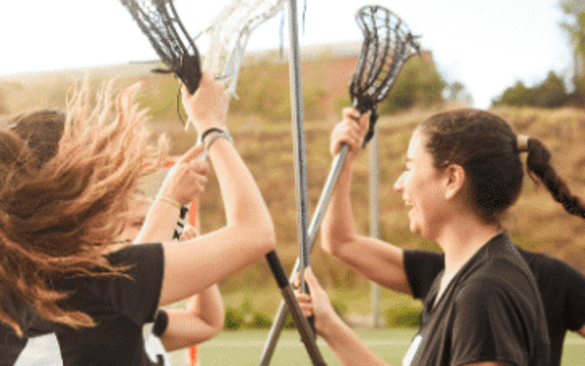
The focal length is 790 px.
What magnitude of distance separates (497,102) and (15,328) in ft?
108

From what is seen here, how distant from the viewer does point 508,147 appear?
2.17 meters

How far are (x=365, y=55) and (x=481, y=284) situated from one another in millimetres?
1275

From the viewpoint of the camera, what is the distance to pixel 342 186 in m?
2.74

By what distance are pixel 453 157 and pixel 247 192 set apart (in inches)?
25.0

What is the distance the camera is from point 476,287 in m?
1.77

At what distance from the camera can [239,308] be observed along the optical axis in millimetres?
17736

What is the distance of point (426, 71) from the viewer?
3359 cm

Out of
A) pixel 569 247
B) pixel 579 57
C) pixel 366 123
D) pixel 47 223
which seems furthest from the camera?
pixel 579 57

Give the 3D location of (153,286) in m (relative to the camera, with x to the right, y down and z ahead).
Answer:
(-0.28, 0.21, 1.59)

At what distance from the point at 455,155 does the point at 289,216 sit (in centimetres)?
2544

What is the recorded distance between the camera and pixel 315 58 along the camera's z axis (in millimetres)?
40021

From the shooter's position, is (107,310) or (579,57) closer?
(107,310)

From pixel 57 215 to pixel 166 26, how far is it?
678 millimetres

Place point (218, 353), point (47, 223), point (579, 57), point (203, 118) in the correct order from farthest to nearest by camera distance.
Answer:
point (579, 57) > point (218, 353) > point (203, 118) > point (47, 223)

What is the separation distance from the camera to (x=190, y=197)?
2.05 m

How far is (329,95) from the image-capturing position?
123 feet

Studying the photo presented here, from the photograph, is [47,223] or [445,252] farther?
[445,252]

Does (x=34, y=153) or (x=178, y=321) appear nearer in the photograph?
(x=34, y=153)

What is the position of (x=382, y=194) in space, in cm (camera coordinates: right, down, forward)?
(309, 43, 2834)

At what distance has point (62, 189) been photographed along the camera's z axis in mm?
1573

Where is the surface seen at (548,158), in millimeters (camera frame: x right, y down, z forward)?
(699, -62, 2313)

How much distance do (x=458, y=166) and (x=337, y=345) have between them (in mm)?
702
